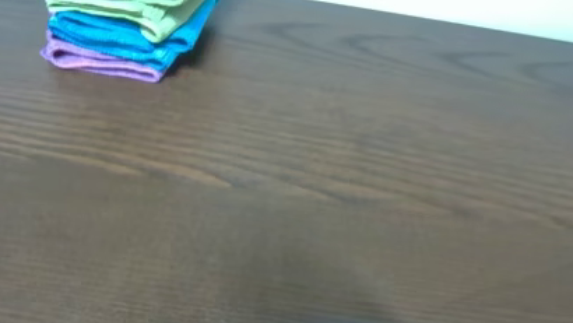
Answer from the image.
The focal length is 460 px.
Question: Quick one: depth of the spot at column 37, row 44?
Answer: 431 mm

Question: Is it the spot at column 7, row 297 or the spot at column 319, row 232 that's farther from the camera?
Answer: the spot at column 319, row 232

Question: How far from the camera would you say the spot at column 276, row 235 is?
Answer: 289 mm

Question: the depth at the spot at column 175, row 285?
Answer: 254 mm

Question: Is the spot at column 292, row 185 nearer the camera than the spot at column 509, row 151, or is it the reverse?
Answer: the spot at column 292, row 185

Question: How far is the spot at column 175, row 285 away from the spot at column 319, row 232?
Answer: 96 mm

